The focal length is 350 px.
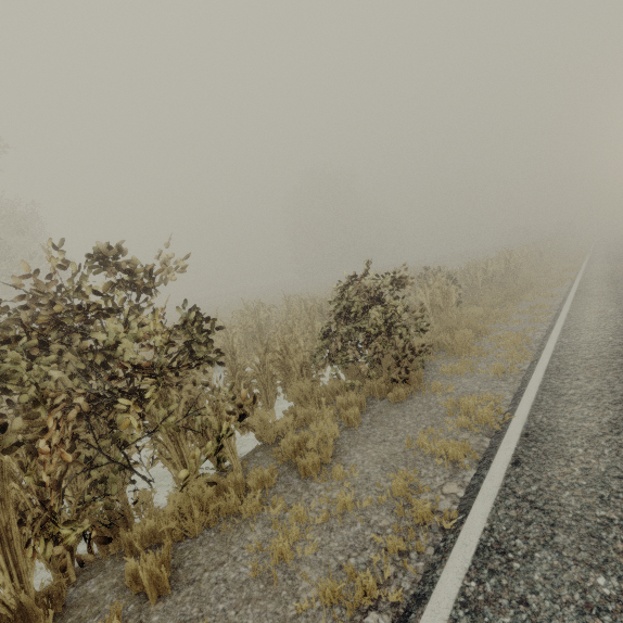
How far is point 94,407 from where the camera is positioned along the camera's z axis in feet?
14.5

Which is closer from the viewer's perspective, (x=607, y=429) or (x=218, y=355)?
(x=607, y=429)

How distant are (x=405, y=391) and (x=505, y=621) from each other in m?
4.30

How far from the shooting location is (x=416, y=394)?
666cm

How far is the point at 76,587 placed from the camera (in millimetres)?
3543

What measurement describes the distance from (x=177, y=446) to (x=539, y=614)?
4.24m

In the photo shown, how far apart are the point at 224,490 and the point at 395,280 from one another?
4.99 meters

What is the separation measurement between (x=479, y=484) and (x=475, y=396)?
233 cm

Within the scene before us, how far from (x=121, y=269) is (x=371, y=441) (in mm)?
4296

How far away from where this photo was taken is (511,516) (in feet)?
10.7

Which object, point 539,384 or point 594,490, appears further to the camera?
point 539,384

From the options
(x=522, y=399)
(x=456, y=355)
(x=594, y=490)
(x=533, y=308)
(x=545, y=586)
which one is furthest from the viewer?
(x=533, y=308)

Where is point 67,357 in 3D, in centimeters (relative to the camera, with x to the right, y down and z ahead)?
(-291, 55, 414)

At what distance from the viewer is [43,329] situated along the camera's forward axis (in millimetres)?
3827

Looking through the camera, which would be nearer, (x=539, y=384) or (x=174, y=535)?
(x=174, y=535)

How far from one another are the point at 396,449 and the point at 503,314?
905cm

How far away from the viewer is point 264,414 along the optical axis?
19.9 feet

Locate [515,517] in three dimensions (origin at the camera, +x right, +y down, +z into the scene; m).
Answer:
(1.87, 1.89, 3.25)

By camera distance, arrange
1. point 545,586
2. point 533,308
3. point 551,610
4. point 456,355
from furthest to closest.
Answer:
point 533,308 → point 456,355 → point 545,586 → point 551,610

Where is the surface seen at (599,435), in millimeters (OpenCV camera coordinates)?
(3408, 1466, 4177)

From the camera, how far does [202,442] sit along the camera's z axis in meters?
5.71

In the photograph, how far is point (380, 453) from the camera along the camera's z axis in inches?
196

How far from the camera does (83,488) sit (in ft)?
12.9
